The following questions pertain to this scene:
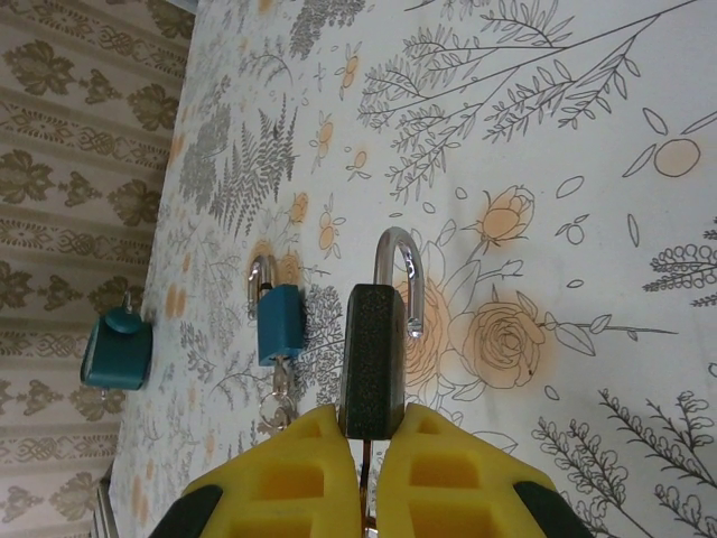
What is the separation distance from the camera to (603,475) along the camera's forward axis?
10.4 cm

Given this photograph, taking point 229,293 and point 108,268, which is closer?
point 229,293

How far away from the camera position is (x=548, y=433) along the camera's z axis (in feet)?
0.381

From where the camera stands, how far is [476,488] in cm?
6.4

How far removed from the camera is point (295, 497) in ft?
0.239

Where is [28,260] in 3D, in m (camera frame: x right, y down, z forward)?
(-0.434, -0.010, 0.563)

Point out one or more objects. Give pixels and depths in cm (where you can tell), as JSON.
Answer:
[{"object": "key", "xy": [364, 481]}, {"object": "black padlock", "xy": [372, 359], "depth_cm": 8.0}, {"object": "small blue padlock", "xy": [281, 321], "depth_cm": 21.8}]

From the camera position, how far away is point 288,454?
7.3 cm

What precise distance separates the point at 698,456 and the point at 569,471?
1.15 inches

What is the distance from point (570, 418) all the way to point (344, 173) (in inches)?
5.92

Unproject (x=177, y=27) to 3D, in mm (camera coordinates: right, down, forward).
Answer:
(-274, -358, 643)

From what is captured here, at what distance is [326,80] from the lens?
0.249m

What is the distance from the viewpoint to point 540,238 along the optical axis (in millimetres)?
127

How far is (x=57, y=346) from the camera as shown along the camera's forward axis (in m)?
0.588

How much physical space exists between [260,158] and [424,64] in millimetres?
163

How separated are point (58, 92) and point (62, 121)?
1.46 inches

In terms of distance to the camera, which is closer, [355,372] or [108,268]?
[355,372]

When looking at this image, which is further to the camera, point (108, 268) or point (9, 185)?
point (108, 268)
